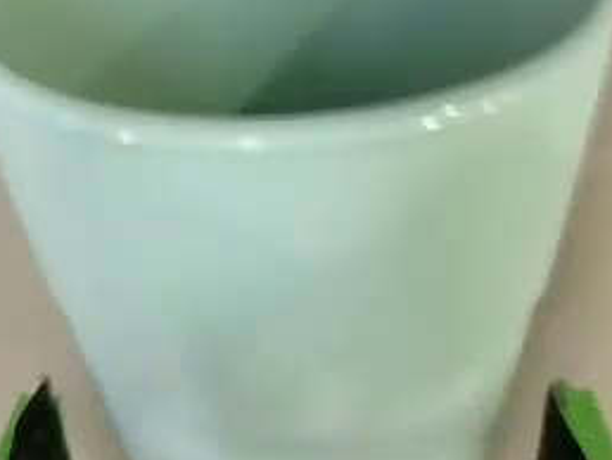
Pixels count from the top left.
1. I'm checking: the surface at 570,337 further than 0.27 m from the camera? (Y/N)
N
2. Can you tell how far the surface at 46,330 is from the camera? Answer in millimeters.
about 181 mm
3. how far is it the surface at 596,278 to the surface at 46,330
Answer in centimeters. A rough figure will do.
about 11 cm
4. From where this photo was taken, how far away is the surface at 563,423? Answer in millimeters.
about 124 mm
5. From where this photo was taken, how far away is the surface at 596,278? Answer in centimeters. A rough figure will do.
about 15 cm
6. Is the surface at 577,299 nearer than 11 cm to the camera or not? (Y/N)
N
